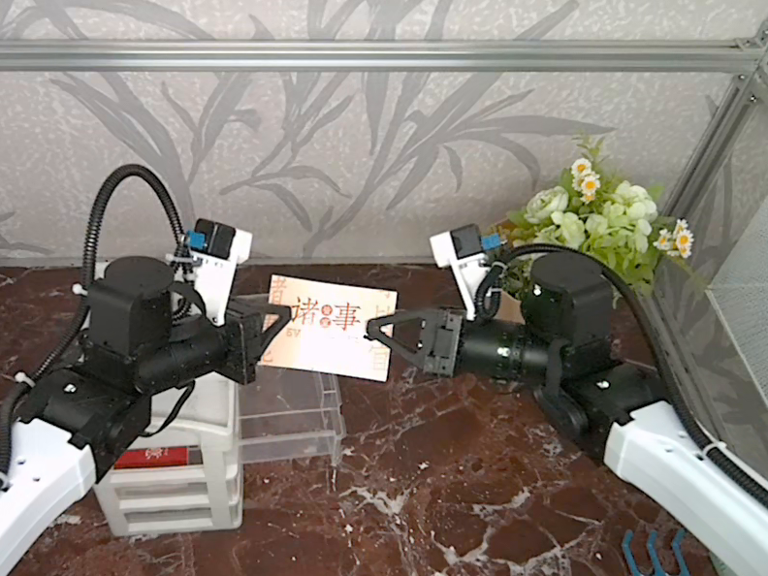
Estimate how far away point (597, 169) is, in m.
0.889
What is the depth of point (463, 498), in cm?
95.4
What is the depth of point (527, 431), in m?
1.021
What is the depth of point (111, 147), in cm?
109.9
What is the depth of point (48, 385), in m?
0.561
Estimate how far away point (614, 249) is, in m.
0.834
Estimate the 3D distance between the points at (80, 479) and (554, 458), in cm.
71.3
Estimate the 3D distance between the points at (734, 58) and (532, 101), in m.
0.258
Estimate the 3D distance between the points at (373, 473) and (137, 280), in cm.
53.9
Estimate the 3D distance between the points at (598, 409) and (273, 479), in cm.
49.9
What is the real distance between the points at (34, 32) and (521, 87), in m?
0.682
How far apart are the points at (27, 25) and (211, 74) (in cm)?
25.0
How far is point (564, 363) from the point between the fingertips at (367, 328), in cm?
20.0
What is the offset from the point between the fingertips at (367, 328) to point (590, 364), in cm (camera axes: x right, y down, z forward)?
18.3, 3.1, -11.0
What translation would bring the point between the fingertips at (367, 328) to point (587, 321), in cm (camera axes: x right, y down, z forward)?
16.7, -0.6, -14.1
